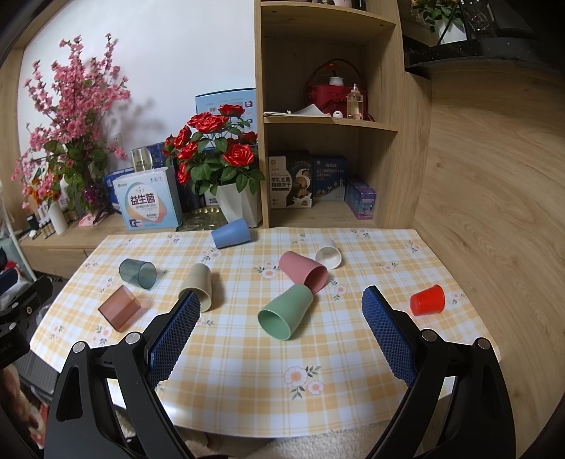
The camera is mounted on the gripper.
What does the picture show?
A gripper's view of colourful cups scattered over a table with a checked cloth, with flowers and wooden shelves behind.
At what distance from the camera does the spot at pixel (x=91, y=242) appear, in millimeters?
746 mm
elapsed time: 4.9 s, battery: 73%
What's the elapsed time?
4.9 s
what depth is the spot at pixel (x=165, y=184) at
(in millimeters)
716 mm
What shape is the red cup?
It is roughly a cylinder.
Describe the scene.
Several cups in different colours lie on their sides on a table with a checked, flowered cloth. Behind it are wooden shelves holding boxes and a red bag, along with red roses in a white vase and pink blossoms. Black gripper fingers with blue pads reach in from the bottom of the view.
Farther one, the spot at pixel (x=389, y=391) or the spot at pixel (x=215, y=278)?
The spot at pixel (x=215, y=278)
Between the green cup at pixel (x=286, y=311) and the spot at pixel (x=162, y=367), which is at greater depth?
The green cup at pixel (x=286, y=311)
